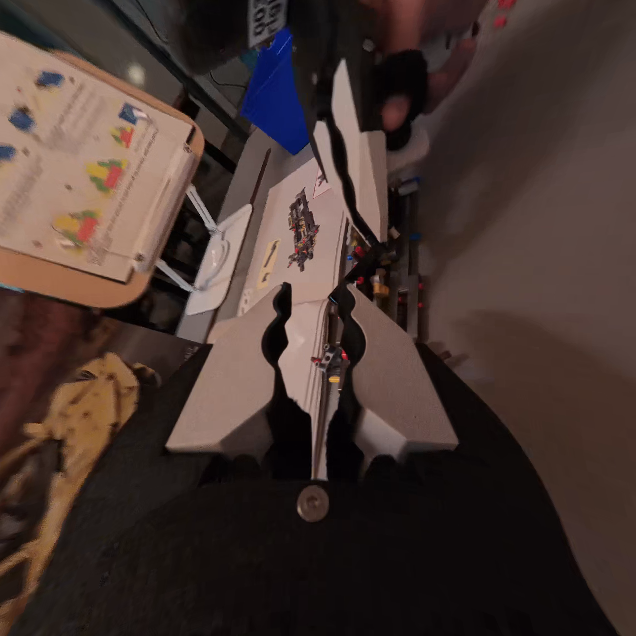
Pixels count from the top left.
### Tell which is farther away: the spot at pixel [209, 79] or the blue box at [275, 96].
spot at pixel [209, 79]

### Tell which is farther away: the spot at pixel [557, 422] or the spot at pixel [74, 83].
spot at pixel [74, 83]

### Tell which is farther away: the spot at pixel [322, 326] or the spot at pixel [602, 471].
spot at pixel [322, 326]

### Tell which is farther away: the spot at pixel [19, 481] or the spot at pixel [315, 107].
spot at pixel [19, 481]

### From the spot at pixel [322, 326], how far is the blue box at [275, 96]? Give it in centimeters. A rough figure will do. Number only.
36

### Taking depth into account, what's the distance between the spot at pixel [74, 83] and the spot at pixel [19, 481]? Give it in centimeters. A rough figure will do. Number only.
51

